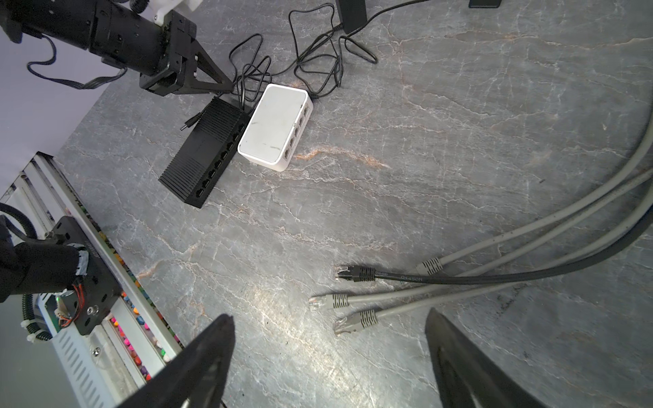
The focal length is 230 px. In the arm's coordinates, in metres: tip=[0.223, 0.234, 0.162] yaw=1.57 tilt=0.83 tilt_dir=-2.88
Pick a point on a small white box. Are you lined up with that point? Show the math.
Small white box: pixel (282, 112)
Spot straight below the gripper: (369, 298)
Gap right in the image ≈ -0.096 m
Gap up in the image ≈ 0.213 m
Image right, in the arm's axes = (cos(yaw), sin(yaw)) = (cos(1.57), sin(1.57)) = (0.001, 1.000)
Image up, in the arm's axes = (-sin(yaw), cos(yaw)) = (-1.000, 0.001)
Move = gap right × image right + gap up × image up = -0.096 × (0.001, 1.000) + 0.213 × (-1.000, 0.001) = (-0.213, -0.096) m
New position = tip + move = (0.223, 0.234) + (-0.213, -0.096) = (0.010, 0.138) m
Distance to move = √((-0.213)² + (-0.096)²) = 0.234 m
Lined up (within 0.02 m)? 0.234 ≥ 0.02, so no
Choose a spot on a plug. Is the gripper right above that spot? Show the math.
Plug: pixel (359, 274)
Spot straight below the gripper: (369, 298)
Gap right in the image ≈ -0.007 m
Gap up in the image ≈ 0.022 m
Image right, in the arm's axes = (cos(yaw), sin(yaw)) = (cos(1.57), sin(1.57)) = (0.001, 1.000)
Image up, in the arm's axes = (-sin(yaw), cos(yaw)) = (-1.000, 0.001)
Move = gap right × image right + gap up × image up = -0.007 × (0.001, 1.000) + 0.022 × (-1.000, 0.001) = (-0.022, -0.007) m
New position = tip + move = (0.223, 0.234) + (-0.022, -0.007) = (0.201, 0.227) m
Distance to move = √((-0.022)² + (-0.007)²) = 0.023 m
Lined up (within 0.02 m)? 0.023 ≥ 0.02, so no
